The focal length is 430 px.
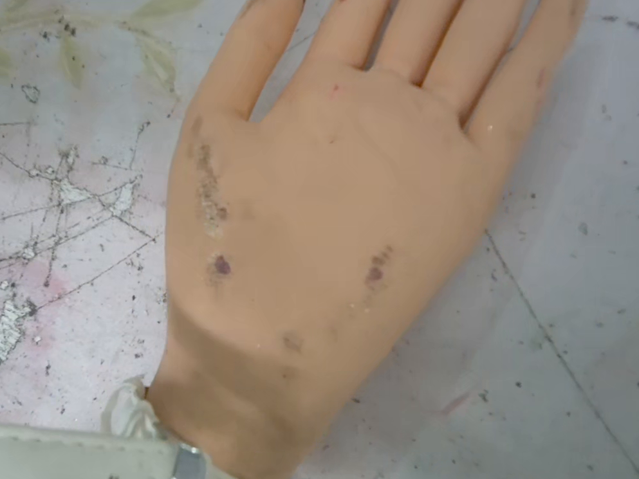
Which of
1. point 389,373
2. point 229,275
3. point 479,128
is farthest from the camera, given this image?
point 389,373

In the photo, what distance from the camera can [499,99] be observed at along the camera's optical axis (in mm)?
133

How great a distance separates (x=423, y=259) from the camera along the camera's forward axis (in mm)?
120

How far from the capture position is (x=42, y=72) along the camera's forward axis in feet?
0.571

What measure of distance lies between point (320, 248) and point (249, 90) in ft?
0.168

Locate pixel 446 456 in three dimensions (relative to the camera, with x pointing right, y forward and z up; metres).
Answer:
(0.038, 0.148, -0.065)

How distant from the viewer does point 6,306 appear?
158 mm

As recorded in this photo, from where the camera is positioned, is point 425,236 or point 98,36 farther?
point 98,36

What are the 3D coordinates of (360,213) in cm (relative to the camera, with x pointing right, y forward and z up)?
(0.9, 11.9, 0.6)

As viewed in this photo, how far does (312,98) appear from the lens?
12.8cm

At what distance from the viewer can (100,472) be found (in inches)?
2.70

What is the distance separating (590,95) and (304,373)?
12.5 centimetres

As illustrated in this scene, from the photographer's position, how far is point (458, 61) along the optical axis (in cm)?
13.6

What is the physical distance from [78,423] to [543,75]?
18.5cm

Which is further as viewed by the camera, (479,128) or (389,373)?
(389,373)

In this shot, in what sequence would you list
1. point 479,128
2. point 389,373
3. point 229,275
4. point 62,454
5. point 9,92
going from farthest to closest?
point 9,92 → point 389,373 → point 479,128 → point 229,275 → point 62,454

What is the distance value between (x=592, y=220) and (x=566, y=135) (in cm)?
2.6

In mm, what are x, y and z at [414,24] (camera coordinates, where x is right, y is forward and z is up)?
(25, 140, 57)

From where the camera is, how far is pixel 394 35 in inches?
5.53

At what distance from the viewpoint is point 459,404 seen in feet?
0.492

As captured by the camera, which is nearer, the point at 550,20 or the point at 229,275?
the point at 229,275

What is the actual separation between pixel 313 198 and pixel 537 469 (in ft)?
0.341

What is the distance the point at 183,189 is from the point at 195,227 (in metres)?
0.011
